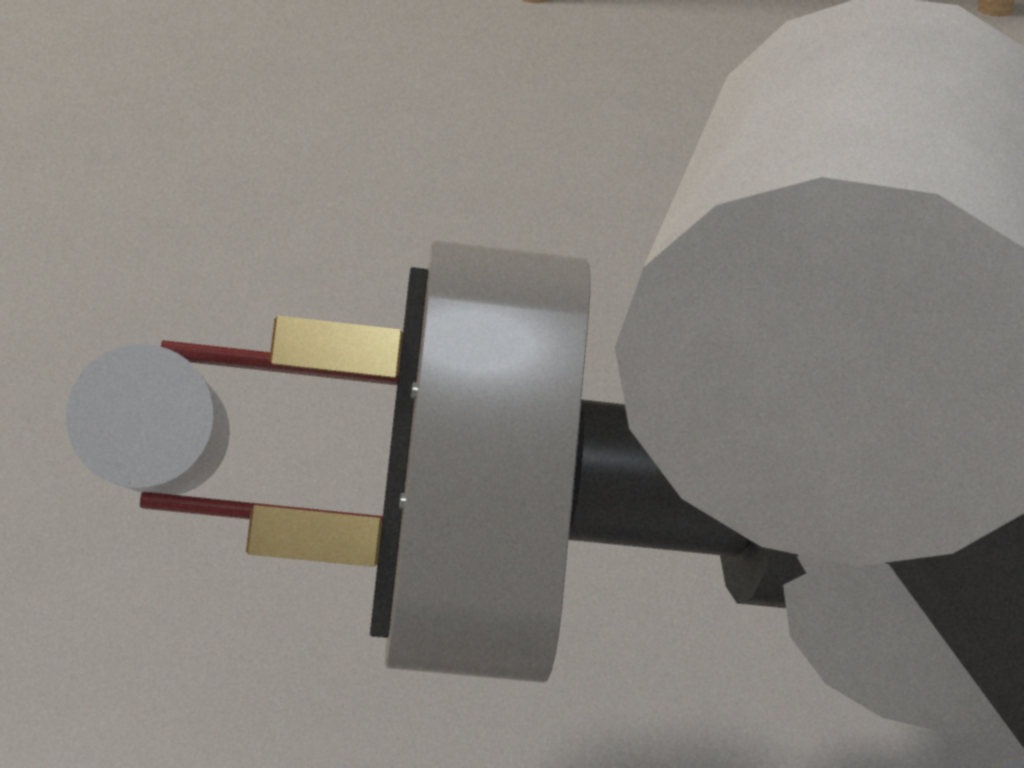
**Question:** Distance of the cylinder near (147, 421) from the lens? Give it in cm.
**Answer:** 41.4 cm.

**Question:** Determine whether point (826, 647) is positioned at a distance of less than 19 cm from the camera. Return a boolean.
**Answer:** False

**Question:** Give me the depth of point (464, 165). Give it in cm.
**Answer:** 91.5 cm.

